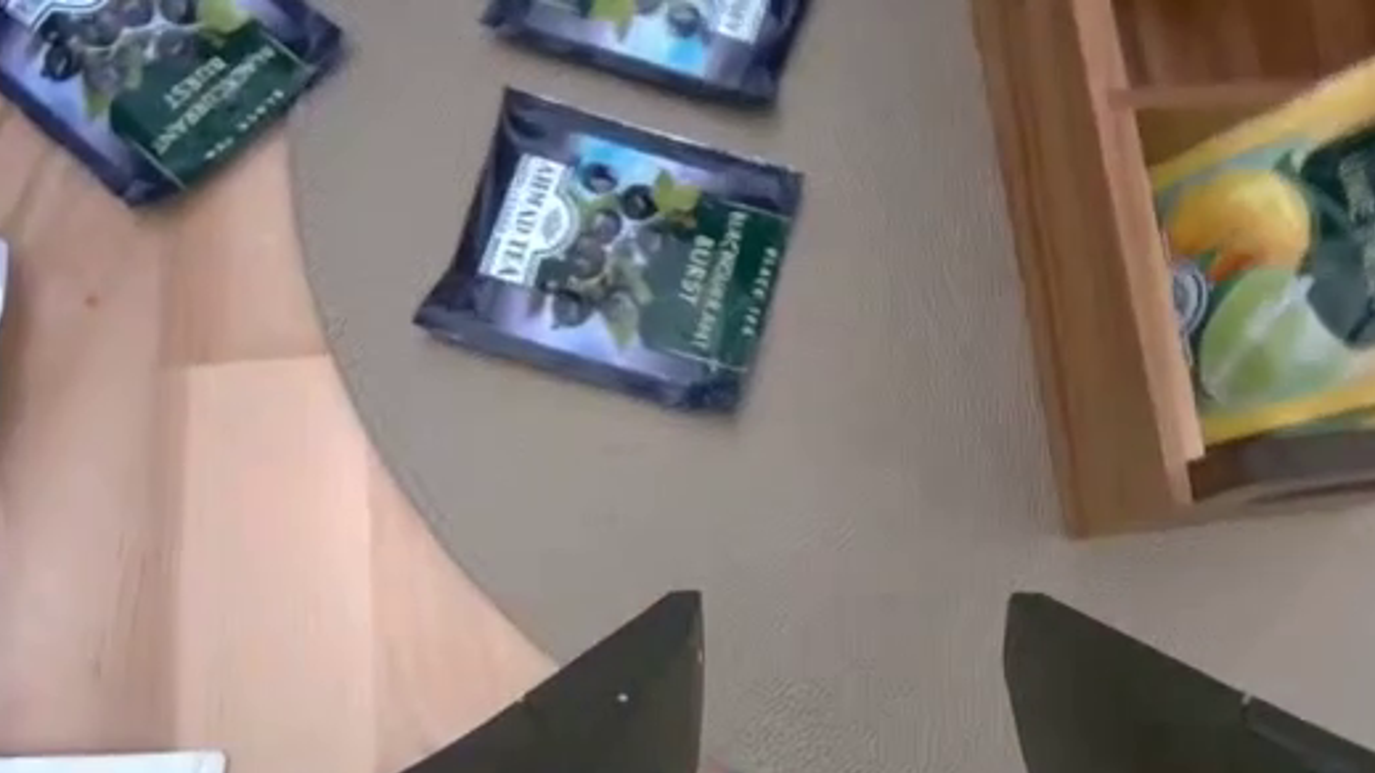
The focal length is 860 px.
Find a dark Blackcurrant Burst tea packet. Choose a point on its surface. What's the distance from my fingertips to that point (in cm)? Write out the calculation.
Where the fingertips would meet: pixel (872, 625), depth ≈ 10.9 cm
Dark Blackcurrant Burst tea packet: pixel (608, 287), depth ≈ 20.1 cm
Forward = object depth - fingertip depth = 20.1 - 10.9 = 9.2 cm
Right of the fingertips ≈ -5.3 cm
Down from the fingertips ≈ -6.3 cm
Straight-line distance = sqrt(forward^2 + right^2 + down^2) = sqrt(9.2^2 + (-5.3)^2 + (-6.3)^2) = 12.3 cm
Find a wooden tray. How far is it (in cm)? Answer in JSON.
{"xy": [1119, 75], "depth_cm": 17.3}
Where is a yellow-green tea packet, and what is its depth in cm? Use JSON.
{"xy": [1318, 202], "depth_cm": 17.0}
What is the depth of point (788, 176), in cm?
21.2
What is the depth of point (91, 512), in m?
0.19
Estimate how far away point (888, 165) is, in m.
0.22
